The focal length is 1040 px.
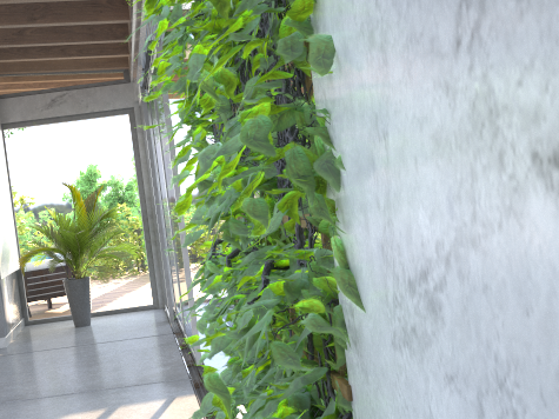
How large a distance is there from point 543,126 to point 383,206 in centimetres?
42

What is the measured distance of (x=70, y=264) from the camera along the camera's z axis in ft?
41.2

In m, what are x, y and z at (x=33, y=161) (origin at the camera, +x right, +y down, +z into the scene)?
(-3.23, -0.63, 13.52)

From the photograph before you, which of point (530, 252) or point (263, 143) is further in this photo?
point (263, 143)

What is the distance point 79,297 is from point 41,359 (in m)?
2.45

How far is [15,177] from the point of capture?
1349 centimetres

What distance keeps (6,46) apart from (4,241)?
2.47 m

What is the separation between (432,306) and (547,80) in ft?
1.10

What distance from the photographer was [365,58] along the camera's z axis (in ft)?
3.48

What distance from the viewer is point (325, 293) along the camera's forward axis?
1391 millimetres

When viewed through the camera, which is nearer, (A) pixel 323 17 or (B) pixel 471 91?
(B) pixel 471 91

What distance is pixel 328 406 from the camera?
1451mm

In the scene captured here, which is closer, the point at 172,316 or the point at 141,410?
the point at 141,410

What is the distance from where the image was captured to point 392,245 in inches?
41.2

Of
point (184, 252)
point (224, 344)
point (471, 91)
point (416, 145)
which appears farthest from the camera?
point (184, 252)

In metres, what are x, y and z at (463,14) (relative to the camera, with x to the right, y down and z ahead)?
(0.13, -0.14, 0.77)

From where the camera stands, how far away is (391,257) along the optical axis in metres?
1.06

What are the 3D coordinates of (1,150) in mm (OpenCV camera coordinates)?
(-3547, -768, 13101)

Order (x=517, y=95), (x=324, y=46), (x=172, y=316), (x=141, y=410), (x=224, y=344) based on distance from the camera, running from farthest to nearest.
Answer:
(x=172, y=316), (x=141, y=410), (x=224, y=344), (x=324, y=46), (x=517, y=95)

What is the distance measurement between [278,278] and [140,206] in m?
12.4

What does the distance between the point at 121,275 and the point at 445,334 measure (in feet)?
42.7

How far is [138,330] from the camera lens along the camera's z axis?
11.6 m

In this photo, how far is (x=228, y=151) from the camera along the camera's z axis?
1.29 m
